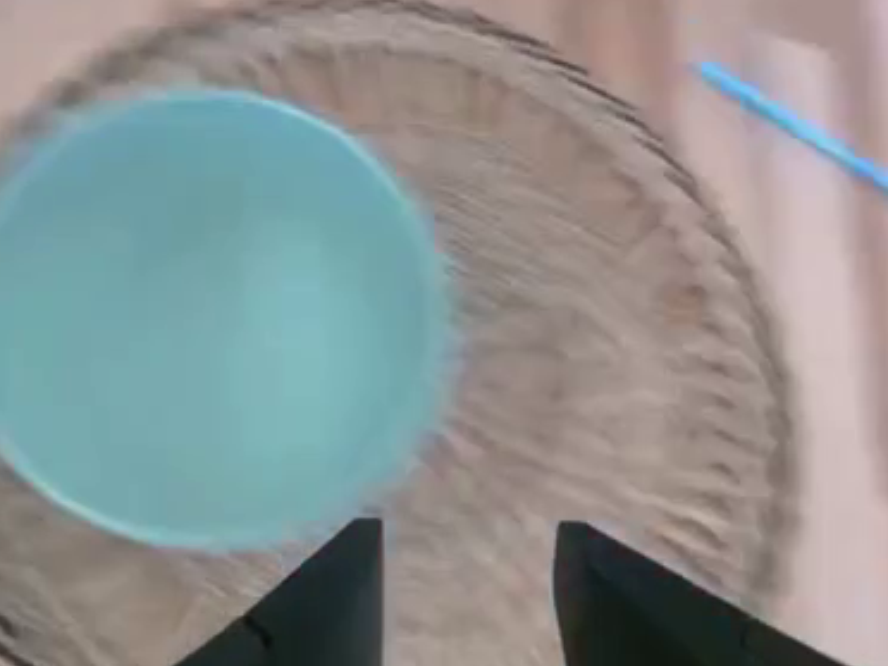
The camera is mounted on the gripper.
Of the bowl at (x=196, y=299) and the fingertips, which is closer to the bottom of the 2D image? the fingertips
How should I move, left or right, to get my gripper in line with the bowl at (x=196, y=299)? left
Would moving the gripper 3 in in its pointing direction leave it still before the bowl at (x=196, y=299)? yes
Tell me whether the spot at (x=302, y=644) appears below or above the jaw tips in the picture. below
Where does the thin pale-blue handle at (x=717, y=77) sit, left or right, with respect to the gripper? right
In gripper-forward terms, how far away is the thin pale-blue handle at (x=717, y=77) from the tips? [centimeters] 36
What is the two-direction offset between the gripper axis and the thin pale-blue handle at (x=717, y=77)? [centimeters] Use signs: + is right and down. (16, -8)
